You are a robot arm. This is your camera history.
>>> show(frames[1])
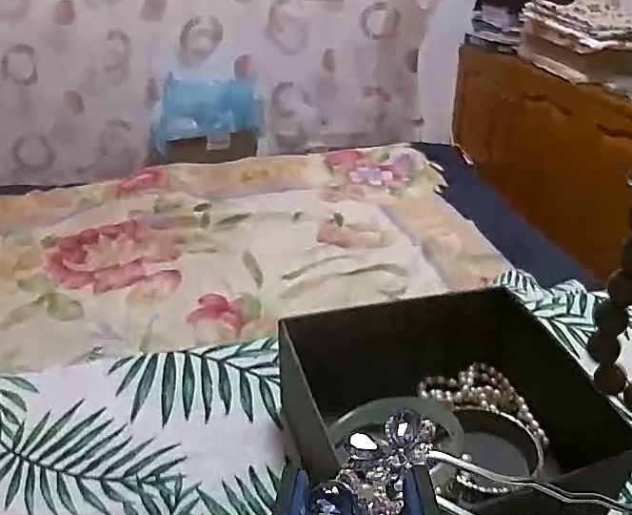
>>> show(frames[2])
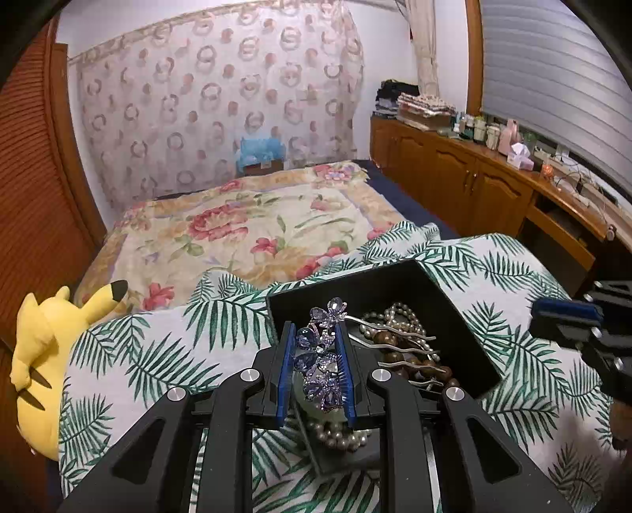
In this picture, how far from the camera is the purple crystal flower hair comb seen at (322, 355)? 120 millimeters.
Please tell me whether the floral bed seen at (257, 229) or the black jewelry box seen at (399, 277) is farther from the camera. The floral bed.
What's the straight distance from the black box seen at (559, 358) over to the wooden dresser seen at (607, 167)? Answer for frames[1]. 1491 millimeters.
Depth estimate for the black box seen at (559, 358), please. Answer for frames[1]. 265 millimeters.
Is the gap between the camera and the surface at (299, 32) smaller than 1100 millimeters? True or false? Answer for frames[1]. False.
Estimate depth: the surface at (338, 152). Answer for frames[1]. 1533 millimeters.
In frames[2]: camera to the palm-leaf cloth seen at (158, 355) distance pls 190 millimeters.
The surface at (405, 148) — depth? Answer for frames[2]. 1568 millimeters.
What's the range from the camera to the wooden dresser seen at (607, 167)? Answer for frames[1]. 1535 millimeters.
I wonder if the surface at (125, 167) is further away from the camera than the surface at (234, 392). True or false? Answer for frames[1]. True.
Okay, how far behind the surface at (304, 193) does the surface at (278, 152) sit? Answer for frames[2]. 643 millimeters.
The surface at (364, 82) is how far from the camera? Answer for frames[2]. 1577 millimeters.
